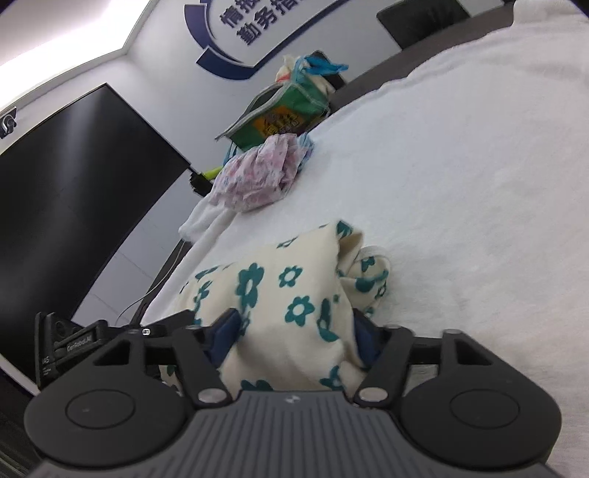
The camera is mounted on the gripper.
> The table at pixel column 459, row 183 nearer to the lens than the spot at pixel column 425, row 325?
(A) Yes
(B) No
(B) No
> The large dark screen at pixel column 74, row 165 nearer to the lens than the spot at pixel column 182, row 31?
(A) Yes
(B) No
(A) Yes
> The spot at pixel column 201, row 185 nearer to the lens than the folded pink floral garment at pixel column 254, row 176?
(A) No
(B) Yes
(A) No
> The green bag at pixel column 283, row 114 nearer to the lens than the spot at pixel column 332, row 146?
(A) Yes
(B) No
(B) No
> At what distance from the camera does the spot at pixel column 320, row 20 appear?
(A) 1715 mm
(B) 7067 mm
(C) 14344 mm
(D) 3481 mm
(A) 1715 mm
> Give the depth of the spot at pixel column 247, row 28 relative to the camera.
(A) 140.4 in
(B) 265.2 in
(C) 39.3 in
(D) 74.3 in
(D) 74.3 in
